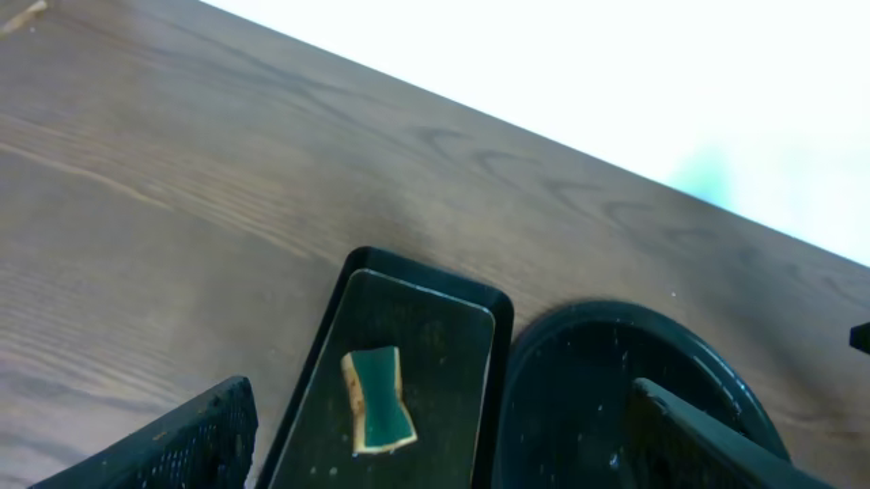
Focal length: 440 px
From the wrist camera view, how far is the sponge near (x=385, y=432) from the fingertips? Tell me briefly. Right now, the sponge near (x=385, y=432) is 326 millimeters from the gripper tips.
